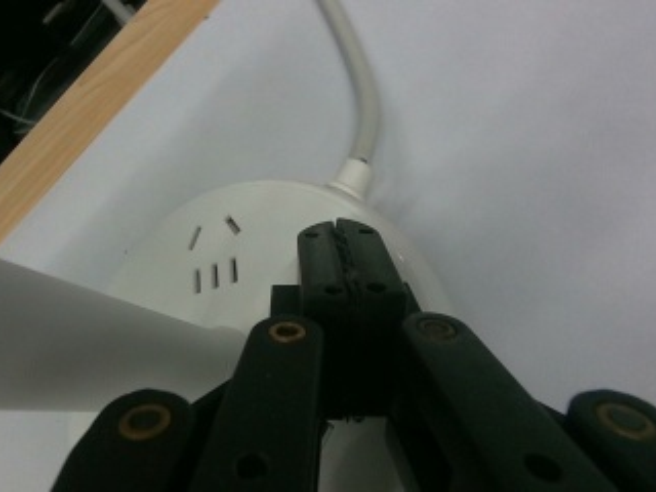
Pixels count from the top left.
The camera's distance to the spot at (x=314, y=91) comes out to 7.0 inches.
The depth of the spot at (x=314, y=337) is 2.7 inches.
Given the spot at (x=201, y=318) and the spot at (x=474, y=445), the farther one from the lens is the spot at (x=201, y=318).
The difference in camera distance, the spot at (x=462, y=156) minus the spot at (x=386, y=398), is 2.6 inches.
